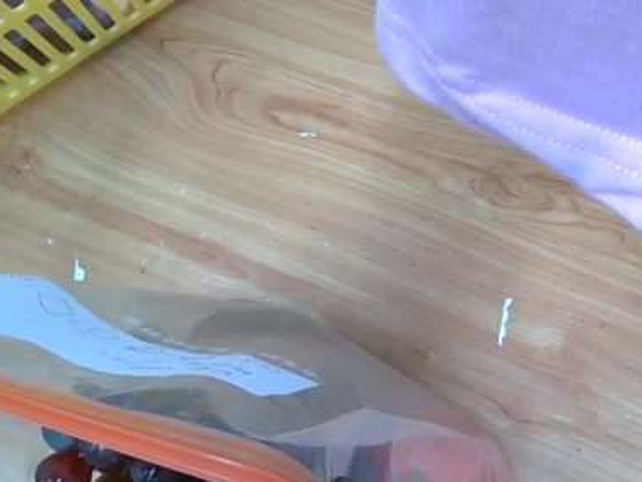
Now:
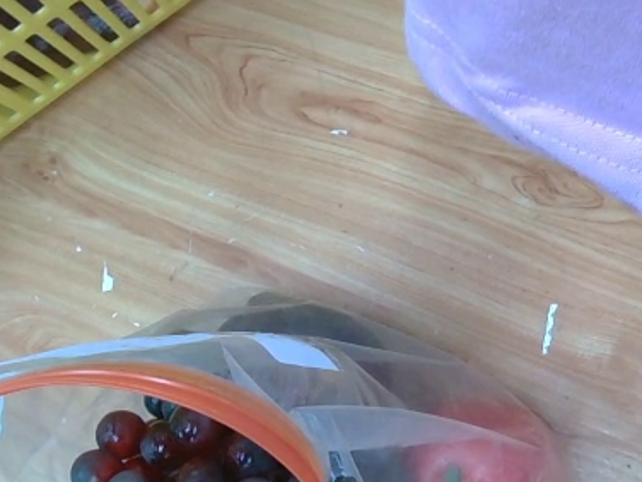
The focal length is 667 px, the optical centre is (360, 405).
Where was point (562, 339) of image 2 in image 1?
[516, 331]
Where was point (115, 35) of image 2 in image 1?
[91, 35]
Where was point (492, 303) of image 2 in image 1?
[451, 297]
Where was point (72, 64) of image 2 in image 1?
[48, 61]
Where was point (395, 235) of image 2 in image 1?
[360, 232]
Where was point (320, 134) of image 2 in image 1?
[289, 136]
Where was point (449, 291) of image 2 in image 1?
[411, 285]
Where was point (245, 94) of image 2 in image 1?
[217, 97]
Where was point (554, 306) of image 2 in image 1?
[508, 300]
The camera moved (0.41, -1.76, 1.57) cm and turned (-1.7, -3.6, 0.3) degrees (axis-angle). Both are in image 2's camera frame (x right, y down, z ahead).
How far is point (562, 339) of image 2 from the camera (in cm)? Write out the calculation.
Same point in image 1: (516, 331)
Lens distortion: small
Without the rotation = (516, 331) rotated by (1.7, 3.6, -0.3) degrees = (561, 309)
Disparity in y = 309 - 339 = -30 px
Pixels from centre = 309 - 405 = -96 px
Depth = (focal length * move down - pixels from centre * move ahead) / disparity = (667 * (-1.76) - (-96) * 1.57) / (-30) = (-1173.92 - (-150.72)) / (-30) = -1023.2 / (-30) = 34.1 cm
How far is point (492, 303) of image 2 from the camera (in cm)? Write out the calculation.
Same point in image 1: (451, 297)
Lens distortion: small
Without the rotation = (451, 297) rotated by (1.7, 3.6, -0.3) degrees = (494, 275)
Disparity in y = 275 - 303 = -28 px
Pixels from centre = 275 - 405 = -130 px
Depth = (focal length * move down - pixels from centre * move ahead) / disparity = (667 * (-1.76) - (-130) * 1.57) / (-28) = (-1173.92 - (-204.1)) / (-28) = -969.82 / (-28) = 34.6 cm
